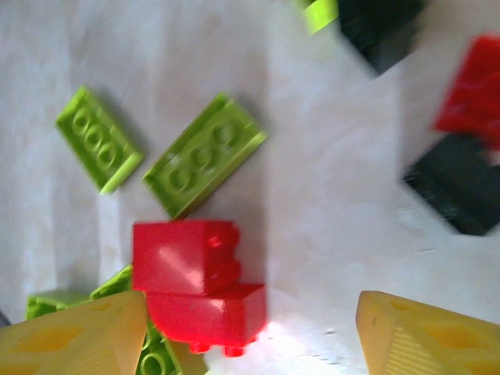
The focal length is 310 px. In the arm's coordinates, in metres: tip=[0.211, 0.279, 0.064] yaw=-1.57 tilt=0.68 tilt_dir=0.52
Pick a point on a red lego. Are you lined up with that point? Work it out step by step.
Red lego: pixel (226, 318)
Where the gripper would land if lowered vertically: (295, 280)
Error right in the image ≈ -0.020 m
Error up in the image ≈ -0.011 m
Image right, in the arm's axes = (cos(yaw), sin(yaw)) = (cos(-1.57), sin(-1.57)) = (0.001, -1.000)
Image up, in the arm's axes = (-sin(yaw), cos(yaw)) = (1.000, 0.001)
Move = error right × image right + error up × image up = -0.020 × (0.001, -1.000) + (-0.011) × (1.000, 0.001) = (-0.011, 0.020) m
New position = tip + move = (0.211, 0.279) + (-0.011, 0.020) = (0.200, 0.299) m
Length of the move = √((-0.011)² + 0.020²) = 0.023 m
Lined up (within 0.02 m)? 0.023 ≥ 0.02, so no
